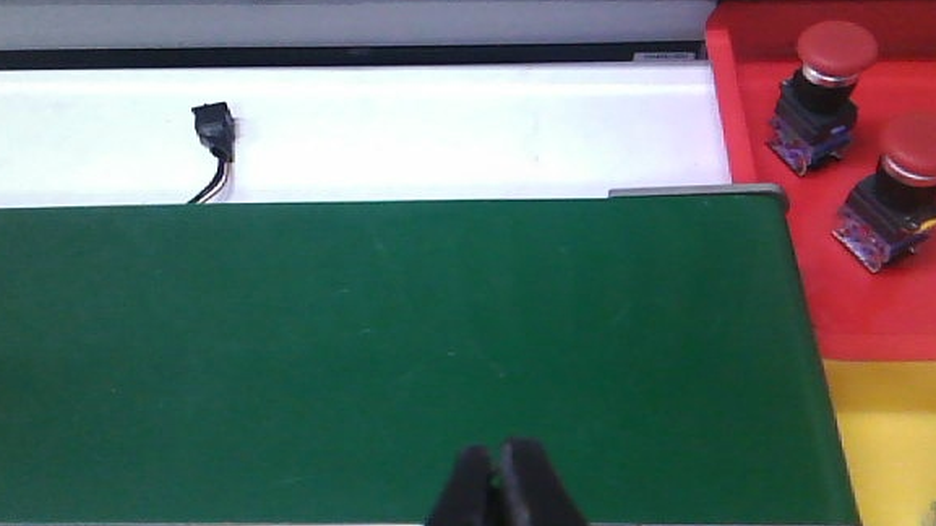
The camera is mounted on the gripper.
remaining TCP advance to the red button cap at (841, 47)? 31.0 centimetres.
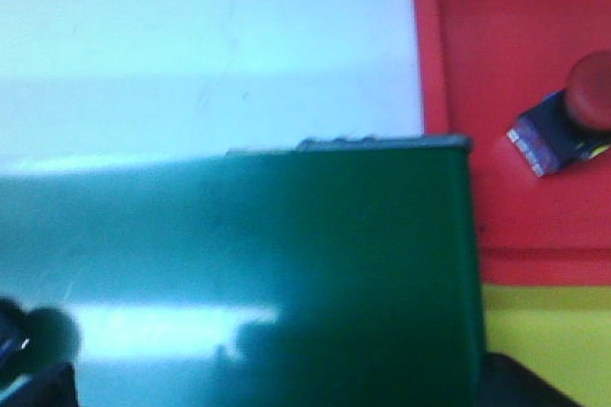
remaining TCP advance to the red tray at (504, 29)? 28.0 centimetres.
